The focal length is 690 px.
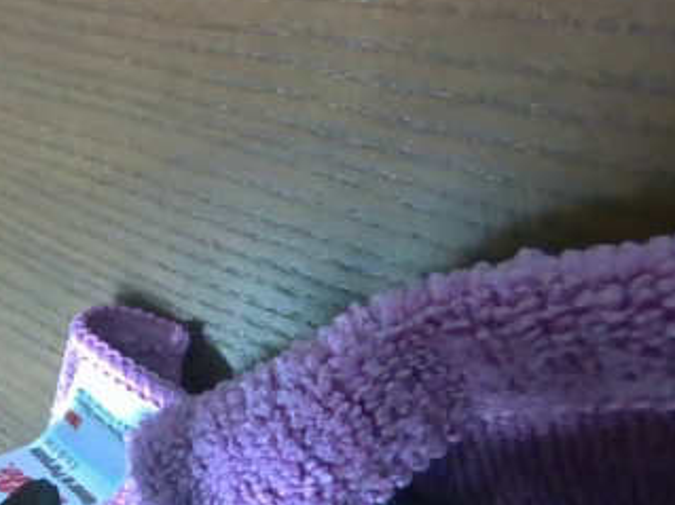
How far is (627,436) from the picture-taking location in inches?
3.44

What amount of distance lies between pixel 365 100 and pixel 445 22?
0.051 ft

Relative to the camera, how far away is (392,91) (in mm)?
107

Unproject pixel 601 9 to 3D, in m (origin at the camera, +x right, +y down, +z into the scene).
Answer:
(0.032, -0.031, 0.096)

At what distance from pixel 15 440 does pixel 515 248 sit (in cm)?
11.9

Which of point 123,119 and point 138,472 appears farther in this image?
point 123,119

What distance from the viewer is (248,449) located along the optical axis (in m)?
0.087

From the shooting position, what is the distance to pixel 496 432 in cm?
8.9

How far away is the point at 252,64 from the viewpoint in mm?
116

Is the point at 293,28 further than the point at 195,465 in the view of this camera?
Yes

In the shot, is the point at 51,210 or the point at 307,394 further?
the point at 51,210

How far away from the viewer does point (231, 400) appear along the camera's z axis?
0.090 metres

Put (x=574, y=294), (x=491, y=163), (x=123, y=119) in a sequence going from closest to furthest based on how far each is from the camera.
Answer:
1. (x=574, y=294)
2. (x=491, y=163)
3. (x=123, y=119)

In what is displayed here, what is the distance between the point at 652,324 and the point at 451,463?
29 mm

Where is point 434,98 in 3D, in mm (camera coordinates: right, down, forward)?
(13, -22, 105)

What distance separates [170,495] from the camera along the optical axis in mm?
90

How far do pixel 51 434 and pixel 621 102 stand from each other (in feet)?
0.357

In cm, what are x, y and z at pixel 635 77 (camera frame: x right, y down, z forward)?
(3.6, -2.2, 9.5)

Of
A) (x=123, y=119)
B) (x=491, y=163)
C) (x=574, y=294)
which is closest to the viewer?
(x=574, y=294)

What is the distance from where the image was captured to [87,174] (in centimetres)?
13.3

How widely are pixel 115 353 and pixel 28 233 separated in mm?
44

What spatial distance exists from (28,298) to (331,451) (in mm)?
91

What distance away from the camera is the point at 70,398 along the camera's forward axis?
0.122 metres
